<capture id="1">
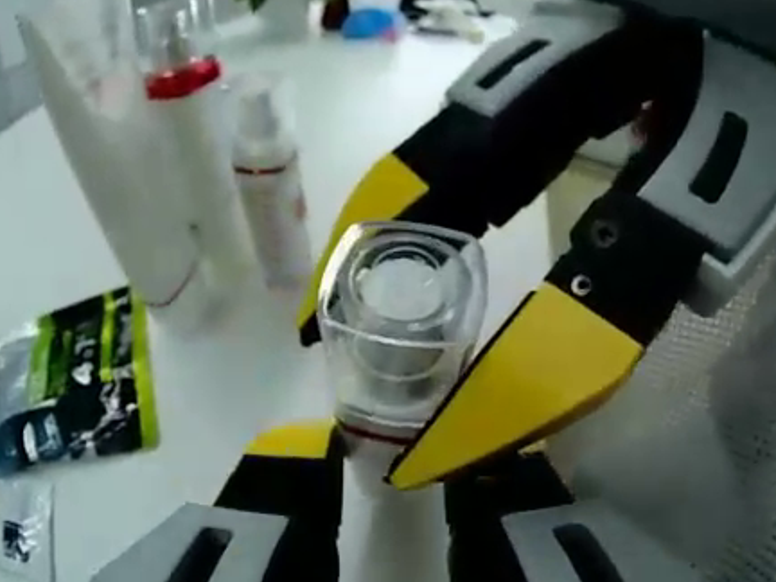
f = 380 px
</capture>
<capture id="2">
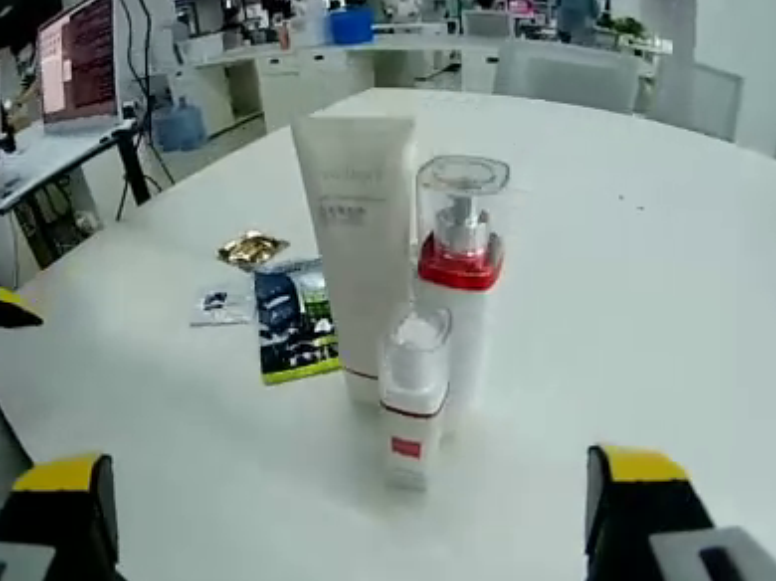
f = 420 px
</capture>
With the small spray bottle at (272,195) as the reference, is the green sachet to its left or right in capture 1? left
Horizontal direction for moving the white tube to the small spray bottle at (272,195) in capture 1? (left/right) right
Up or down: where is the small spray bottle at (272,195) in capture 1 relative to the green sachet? up
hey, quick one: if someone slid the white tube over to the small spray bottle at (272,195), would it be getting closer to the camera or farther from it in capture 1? farther
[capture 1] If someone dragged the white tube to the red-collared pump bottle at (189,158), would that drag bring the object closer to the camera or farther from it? farther
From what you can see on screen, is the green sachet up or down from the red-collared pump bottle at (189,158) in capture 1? down
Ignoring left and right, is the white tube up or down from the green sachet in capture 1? up
